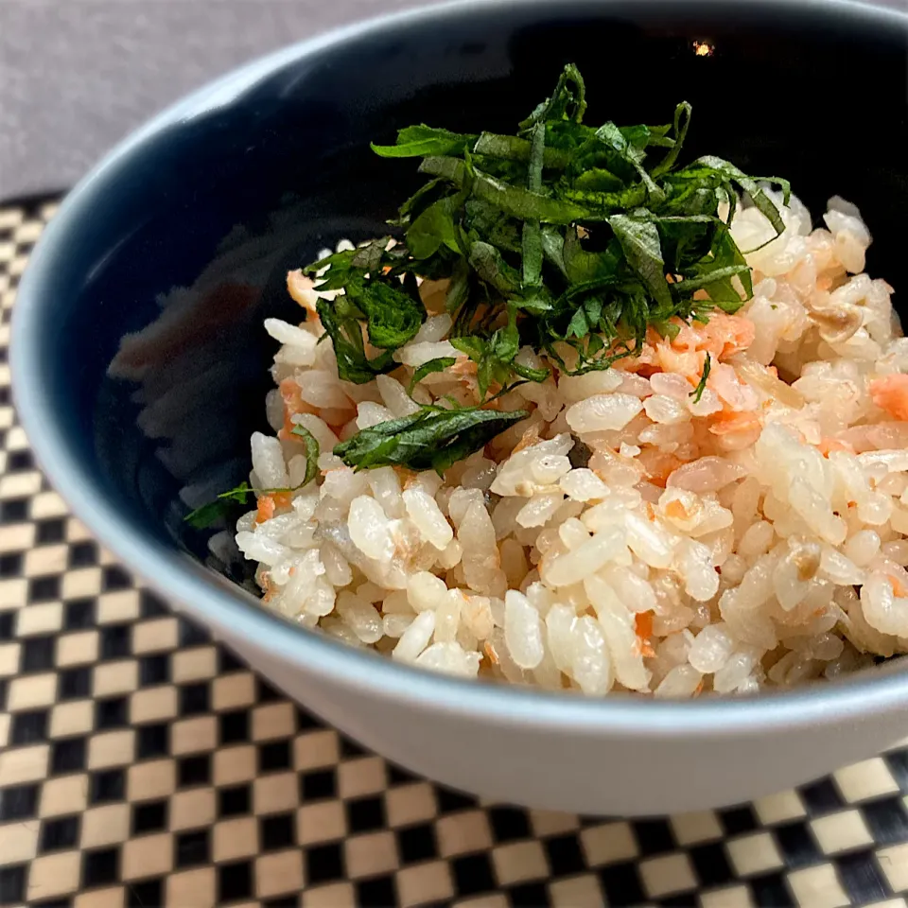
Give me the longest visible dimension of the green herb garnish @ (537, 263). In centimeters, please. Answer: It measures roughly 6.2 cm.
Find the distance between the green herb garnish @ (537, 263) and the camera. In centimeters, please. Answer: It's about 13.4 cm away.
